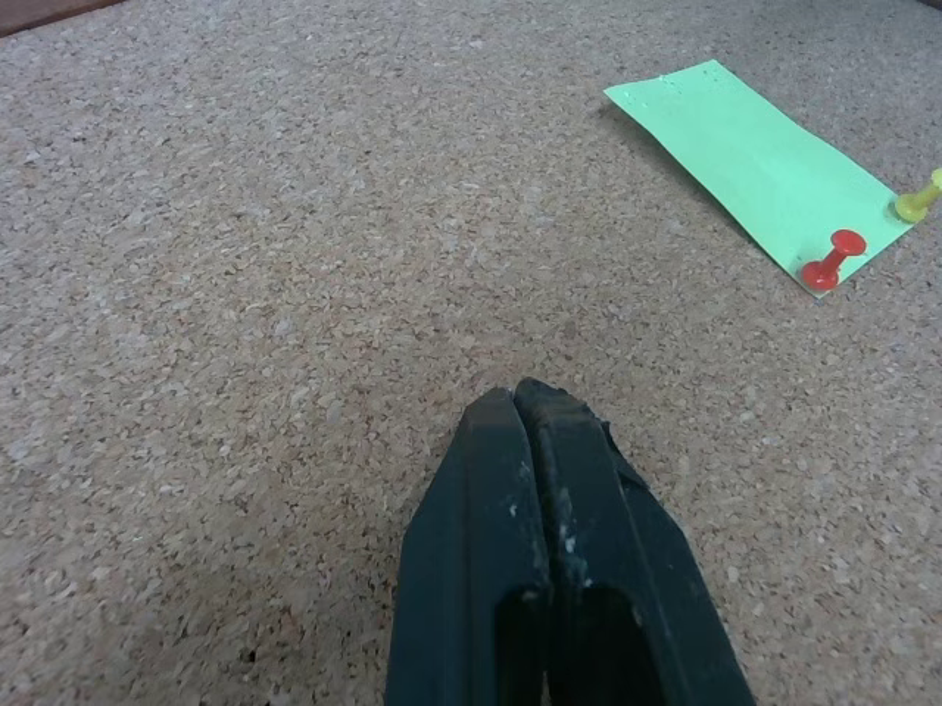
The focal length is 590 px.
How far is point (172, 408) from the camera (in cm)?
10.2
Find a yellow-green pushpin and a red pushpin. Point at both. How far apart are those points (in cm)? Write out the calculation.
Yellow-green pushpin: at (910, 205), depth: about 14.7 cm
Red pushpin: at (819, 272), depth: about 12.9 cm
Difference across the image: about 4.0 cm
Depth difference = 14.7 - 12.9 = 1.8 cm
Straight-line distance = sqrt(difference across the image^2 + depth difference^2) = sqrt(4.0^2 + 1.8^2) = 4.4 cm
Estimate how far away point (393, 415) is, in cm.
10.5
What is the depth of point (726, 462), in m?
0.106
